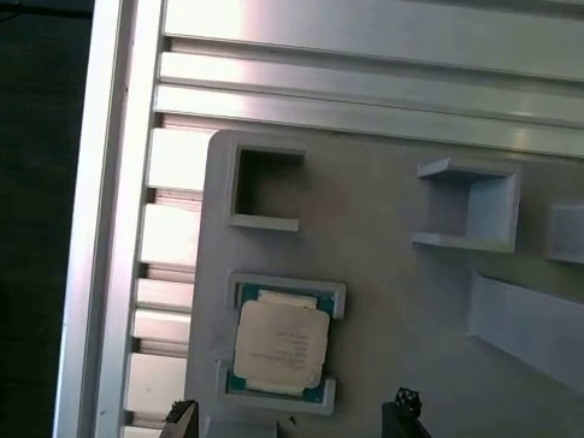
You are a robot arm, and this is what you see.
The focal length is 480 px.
Pick the farther one: the spot at pixel x=45, y=256 or the spot at pixel x=171, y=303. Comparing the spot at pixel x=171, y=303 and the spot at pixel x=45, y=256, the more distant object is the spot at pixel x=45, y=256.
Tell me if the cpu at x=282, y=344 is beyond 18 cm from the camera. Yes or no? yes
What is the distance between the camera and the spot at pixel x=482, y=41? The range from the camera to the spot at pixel x=482, y=41 is 25.4 cm.
How far away does the spot at pixel x=192, y=122 sit from the point where this was shot? The estimated depth of the spot at pixel x=192, y=122 from the camera is 25.0 cm.
Distance of the spot at pixel x=493, y=182 from the lens? Relative to the camera, the spot at pixel x=493, y=182 sits at a depth of 22.5 cm.
How far are the cpu at x=282, y=344 and the spot at pixel x=45, y=256 from each other? The actual distance between the cpu at x=282, y=344 and the spot at pixel x=45, y=256 is close to 100.5 cm.
i need the depth for the spot at pixel x=200, y=9 The spot at pixel x=200, y=9 sits 24.7 cm from the camera.
